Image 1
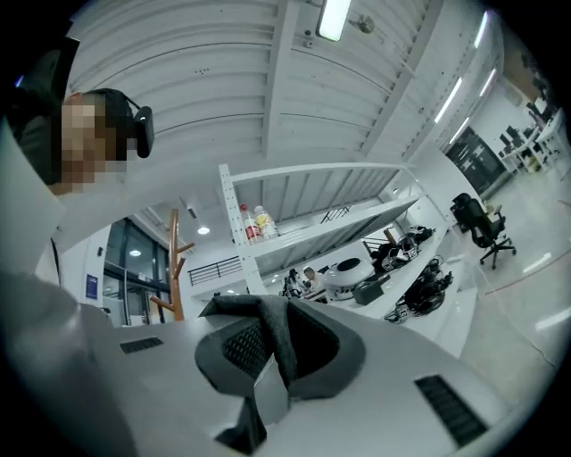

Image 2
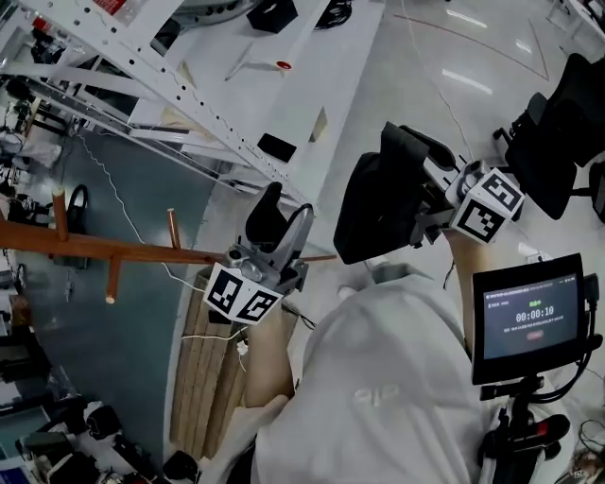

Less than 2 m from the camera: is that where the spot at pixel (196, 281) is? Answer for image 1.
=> No.
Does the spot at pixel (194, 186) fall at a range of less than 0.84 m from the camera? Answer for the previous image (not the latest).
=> No.
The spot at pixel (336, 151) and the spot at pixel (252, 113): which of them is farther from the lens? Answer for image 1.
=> The spot at pixel (336, 151).
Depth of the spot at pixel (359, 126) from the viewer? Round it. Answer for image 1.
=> 1.9 m.
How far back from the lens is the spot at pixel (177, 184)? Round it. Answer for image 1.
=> 1.5 m.
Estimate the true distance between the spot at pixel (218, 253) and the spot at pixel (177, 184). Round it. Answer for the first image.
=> 5.4 m.
